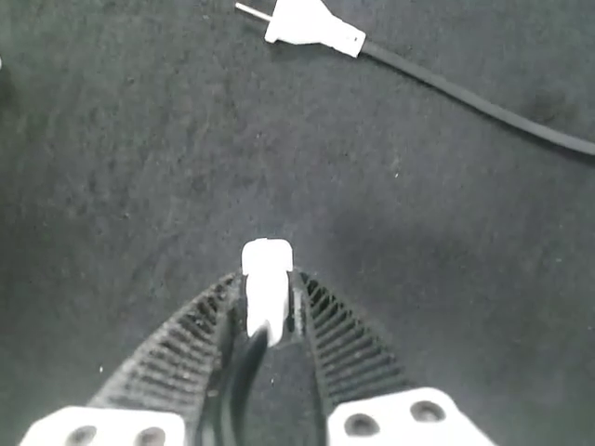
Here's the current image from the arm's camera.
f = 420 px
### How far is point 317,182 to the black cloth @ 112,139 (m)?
About 0.086 m

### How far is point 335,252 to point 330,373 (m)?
About 0.098 m

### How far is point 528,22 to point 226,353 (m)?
About 0.184 m

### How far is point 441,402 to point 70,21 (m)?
About 0.185 m

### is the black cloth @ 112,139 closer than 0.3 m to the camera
Yes

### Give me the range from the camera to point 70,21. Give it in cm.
About 16.9 cm

